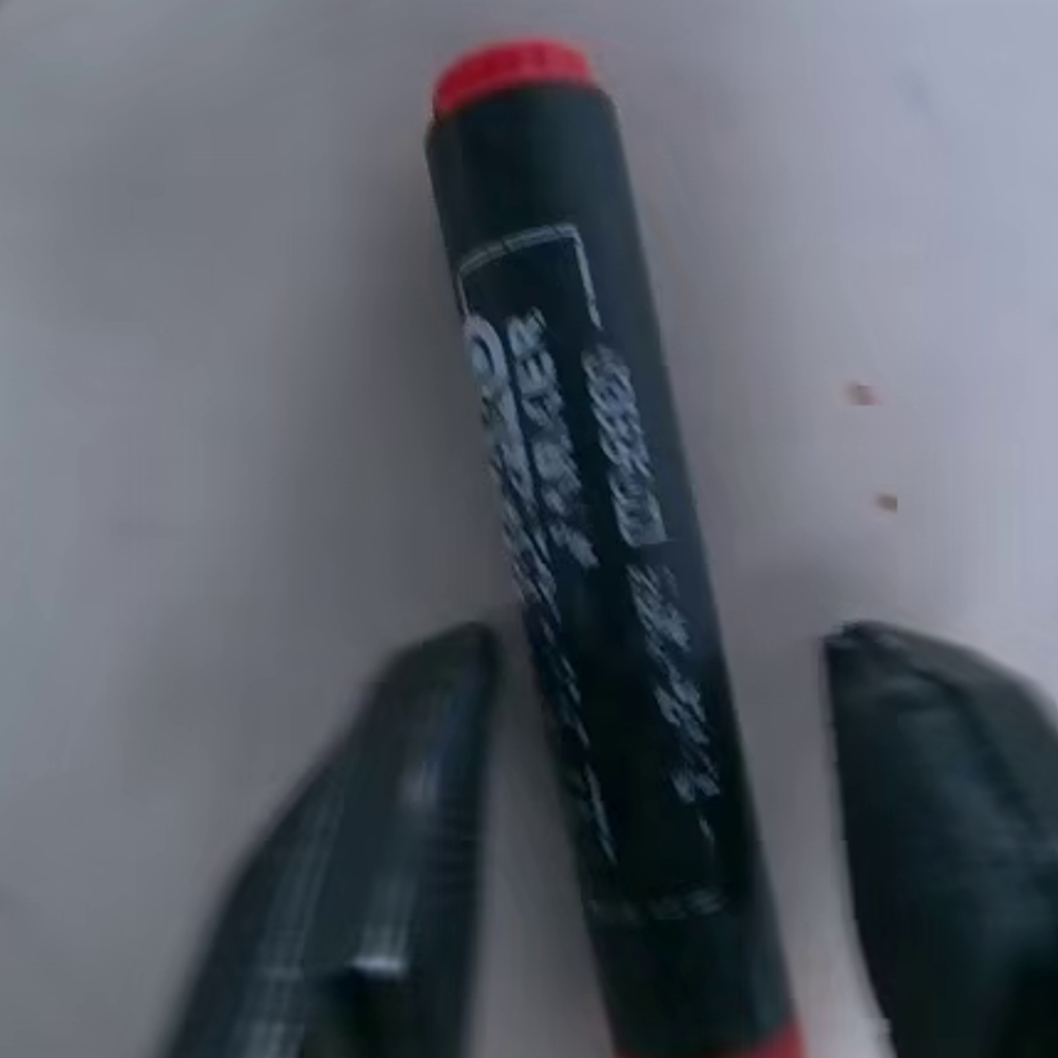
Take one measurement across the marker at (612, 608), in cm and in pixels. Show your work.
Real size ≈ 1.8 cm
Edges: (524, 626), (710, 589)
Size in pixels = √((710 − 524)² + (626 − 589)²) = 190 px
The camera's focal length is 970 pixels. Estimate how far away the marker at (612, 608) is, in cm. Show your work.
Distance from the camera = focal length × real size ÷ size in pixels = 970 × 1.8 ÷ 190 = 9.2 cm
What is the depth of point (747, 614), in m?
0.10
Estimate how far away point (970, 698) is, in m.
0.07
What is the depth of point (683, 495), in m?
0.09
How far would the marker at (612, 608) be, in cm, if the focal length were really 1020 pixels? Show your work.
Distance from the camera = focal length × real size ÷ size in pixels = 1020 × 1.8 ÷ 190 = 9.7 cm
